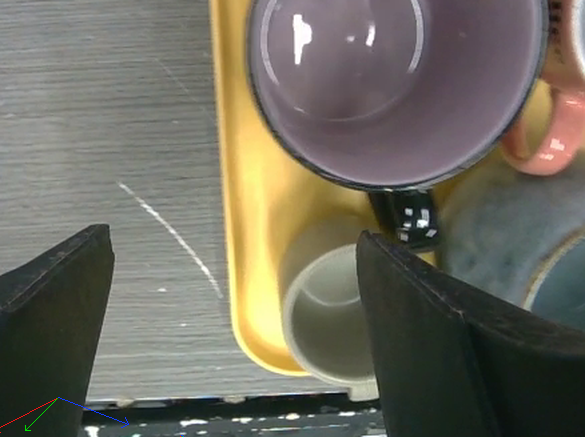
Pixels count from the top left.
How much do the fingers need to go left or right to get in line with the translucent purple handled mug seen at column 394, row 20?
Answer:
right by 3 inches
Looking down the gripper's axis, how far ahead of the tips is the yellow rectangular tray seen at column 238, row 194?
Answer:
3 inches
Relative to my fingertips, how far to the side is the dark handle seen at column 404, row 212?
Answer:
right by 2 inches
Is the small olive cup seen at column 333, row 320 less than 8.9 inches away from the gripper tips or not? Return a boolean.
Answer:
true
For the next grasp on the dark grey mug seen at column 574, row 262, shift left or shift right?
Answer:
right
